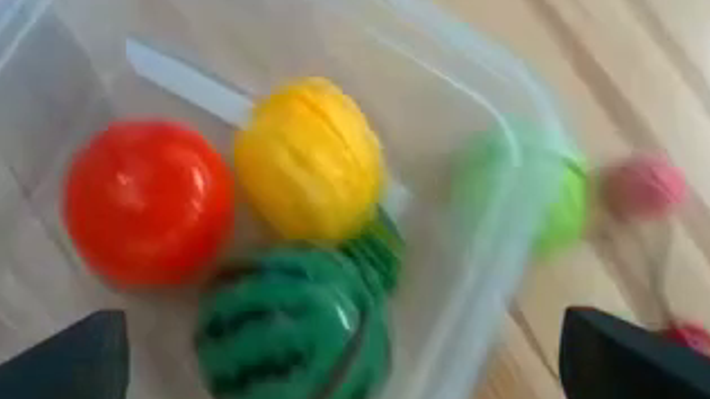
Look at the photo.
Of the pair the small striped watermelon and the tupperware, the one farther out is the tupperware.
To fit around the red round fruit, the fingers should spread 5.6 centimeters.
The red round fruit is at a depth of 22.8 centimeters.
